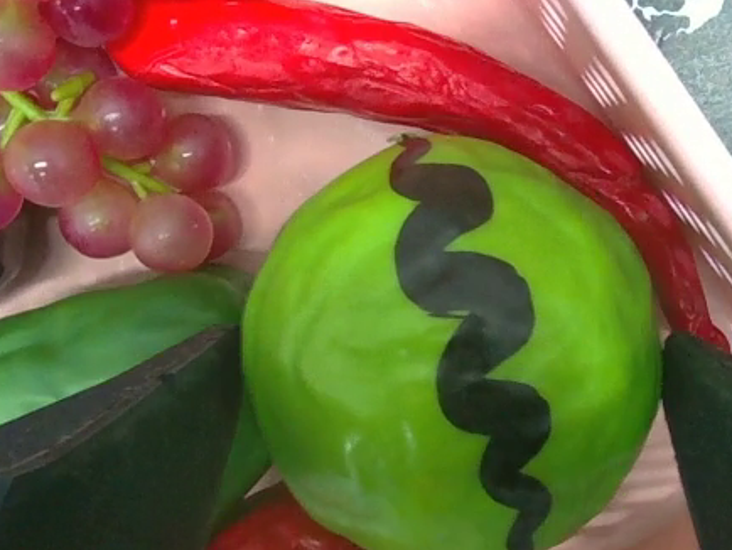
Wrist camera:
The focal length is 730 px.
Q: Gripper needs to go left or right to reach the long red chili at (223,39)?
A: Left.
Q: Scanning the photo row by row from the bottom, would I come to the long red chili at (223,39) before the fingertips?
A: No.
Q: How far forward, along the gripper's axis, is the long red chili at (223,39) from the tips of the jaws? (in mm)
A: ~56 millimeters.
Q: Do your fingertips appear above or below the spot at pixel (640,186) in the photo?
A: Below.
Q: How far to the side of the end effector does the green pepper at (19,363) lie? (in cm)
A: Left by 8.8 centimeters.
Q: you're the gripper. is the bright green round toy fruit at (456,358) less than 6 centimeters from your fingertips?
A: Yes.
